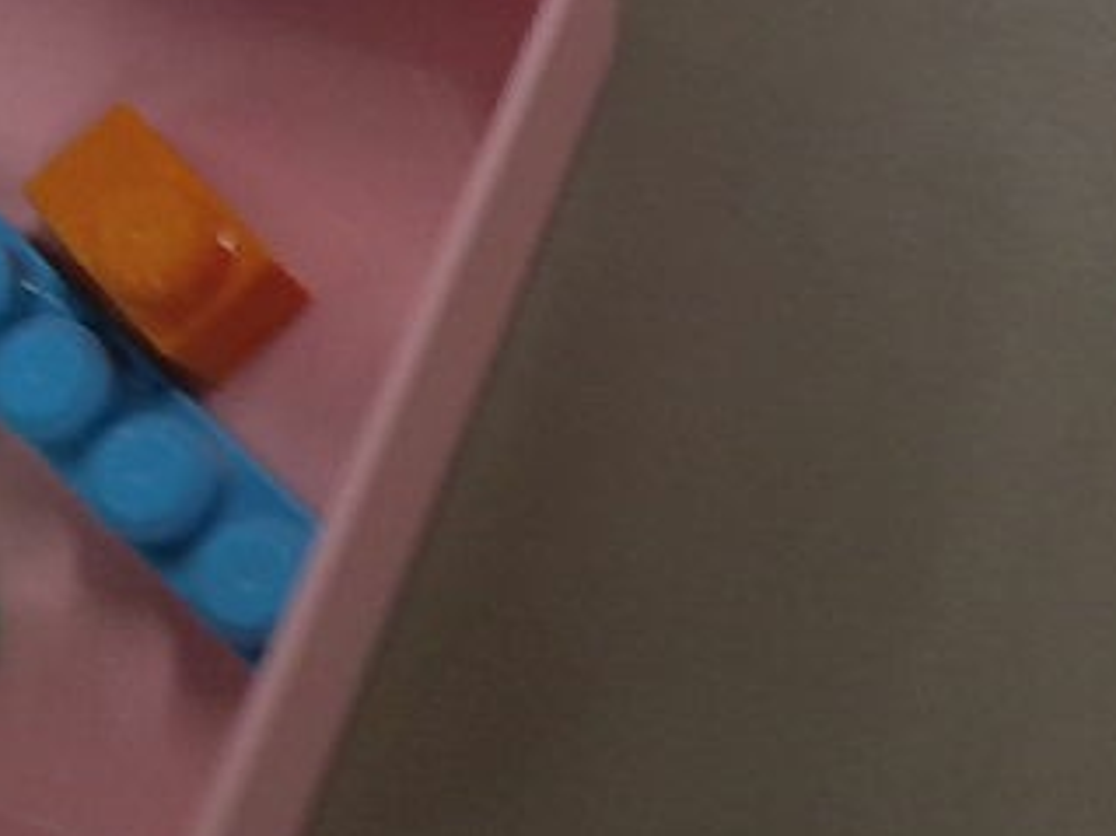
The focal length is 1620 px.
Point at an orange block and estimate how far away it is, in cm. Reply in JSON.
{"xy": [169, 257], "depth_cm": 34.2}
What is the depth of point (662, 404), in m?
0.38
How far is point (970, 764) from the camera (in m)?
0.35
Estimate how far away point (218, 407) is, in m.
0.38
